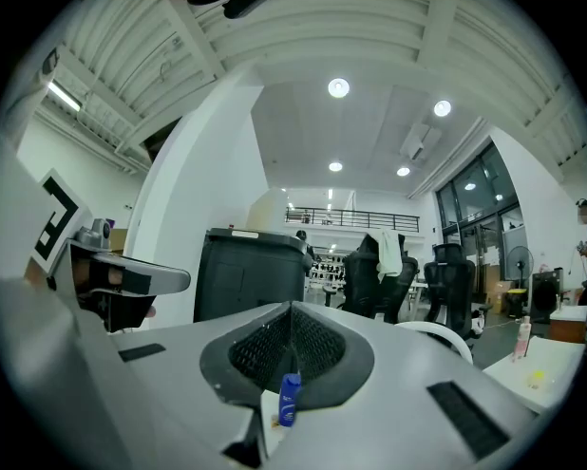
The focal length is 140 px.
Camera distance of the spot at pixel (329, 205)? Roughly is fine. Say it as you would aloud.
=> six hundred twenty-seven centimetres
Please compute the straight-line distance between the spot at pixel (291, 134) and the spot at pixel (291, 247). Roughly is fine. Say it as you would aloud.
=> five hundred twelve centimetres
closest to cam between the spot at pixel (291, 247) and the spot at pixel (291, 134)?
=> the spot at pixel (291, 247)
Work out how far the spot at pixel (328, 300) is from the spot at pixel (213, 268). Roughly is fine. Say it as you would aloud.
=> ninety-one centimetres
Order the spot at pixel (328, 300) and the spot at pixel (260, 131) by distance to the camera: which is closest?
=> the spot at pixel (328, 300)
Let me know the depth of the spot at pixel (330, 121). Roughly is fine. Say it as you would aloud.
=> three hundred sixty-eight centimetres
